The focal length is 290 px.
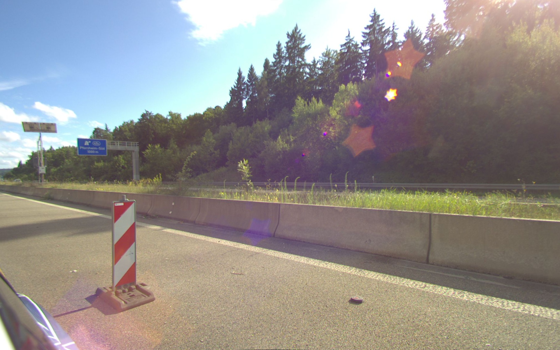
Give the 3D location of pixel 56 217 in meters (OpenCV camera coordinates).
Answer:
(-8.83, 1.69, 11.70)

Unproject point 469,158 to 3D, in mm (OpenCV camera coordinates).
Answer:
(16088, -1247, 24126)

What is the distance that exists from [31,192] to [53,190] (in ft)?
29.5

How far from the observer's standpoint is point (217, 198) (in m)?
9.42

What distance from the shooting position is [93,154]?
177 feet

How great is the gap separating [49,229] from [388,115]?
24.0 m

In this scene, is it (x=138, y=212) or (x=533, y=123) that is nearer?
(x=138, y=212)

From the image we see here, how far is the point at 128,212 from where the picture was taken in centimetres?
1292

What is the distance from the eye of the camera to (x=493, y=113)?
2207 cm

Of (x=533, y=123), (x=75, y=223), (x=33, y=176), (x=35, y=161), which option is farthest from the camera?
(x=33, y=176)

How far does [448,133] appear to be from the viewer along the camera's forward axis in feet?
76.4

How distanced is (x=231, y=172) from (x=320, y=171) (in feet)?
55.5

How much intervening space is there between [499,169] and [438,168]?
14.7 feet

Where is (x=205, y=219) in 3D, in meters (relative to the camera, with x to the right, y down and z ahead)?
(-2.23, 1.41, 9.22)

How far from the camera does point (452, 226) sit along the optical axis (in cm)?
485

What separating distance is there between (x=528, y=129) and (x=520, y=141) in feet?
5.58

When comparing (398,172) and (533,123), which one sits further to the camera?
(398,172)

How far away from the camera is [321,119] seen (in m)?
32.1

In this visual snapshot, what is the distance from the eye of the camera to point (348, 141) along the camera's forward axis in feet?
93.8

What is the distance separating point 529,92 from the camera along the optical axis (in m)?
18.6

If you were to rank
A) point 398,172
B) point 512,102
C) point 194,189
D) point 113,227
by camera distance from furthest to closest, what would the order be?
point 398,172 > point 512,102 > point 194,189 > point 113,227

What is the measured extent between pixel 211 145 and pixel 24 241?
42375 millimetres

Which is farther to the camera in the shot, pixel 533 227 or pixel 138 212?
pixel 138 212
